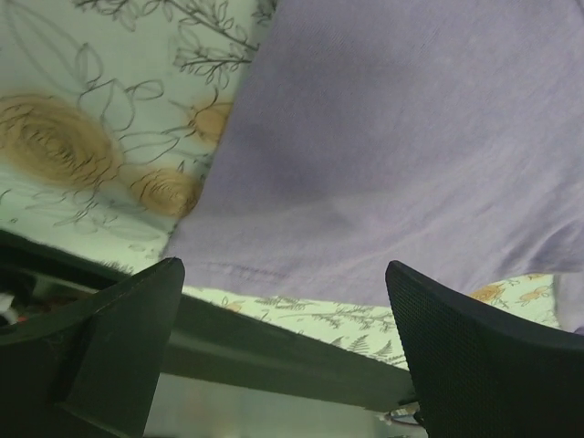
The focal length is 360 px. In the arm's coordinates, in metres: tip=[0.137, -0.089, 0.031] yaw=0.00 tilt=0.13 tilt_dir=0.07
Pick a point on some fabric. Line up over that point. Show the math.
Fabric: pixel (408, 132)
Where the gripper would land: (276, 228)
Gap right in the image ≈ 0.047 m
Gap up in the image ≈ 0.050 m
Image right, in the arm's axes = (cos(yaw), sin(yaw)) = (cos(0.00), sin(0.00)) = (1.000, 0.000)
Image up, in the arm's axes = (-sin(yaw), cos(yaw)) = (0.000, 1.000)
Move = gap right × image right + gap up × image up = 0.047 × (1.000, 0.000) + 0.050 × (0.000, 1.000) = (0.047, 0.050) m
Target = tip + move = (0.137, -0.089) + (0.047, 0.050) = (0.184, -0.039) m
Length of the move = √(0.047² + 0.050²) = 0.069 m
Already lined up (within 0.02 m)? 0.069 ≥ 0.02, so no
